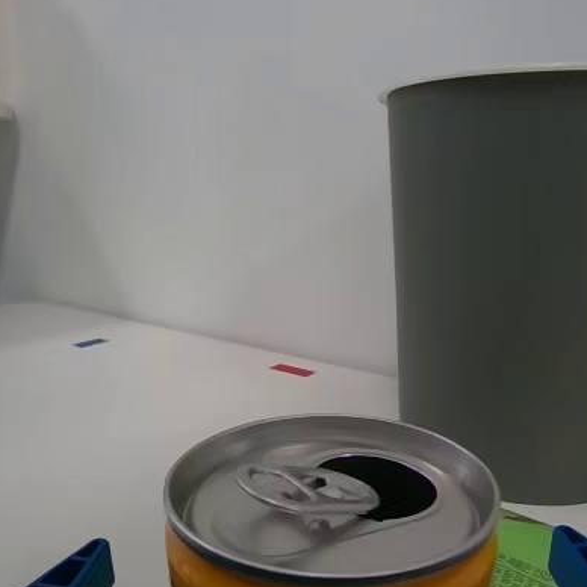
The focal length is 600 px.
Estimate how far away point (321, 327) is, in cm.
59.5
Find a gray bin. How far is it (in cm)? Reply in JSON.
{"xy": [545, 271], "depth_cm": 29.6}
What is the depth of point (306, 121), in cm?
53.8
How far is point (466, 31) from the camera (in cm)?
44.4
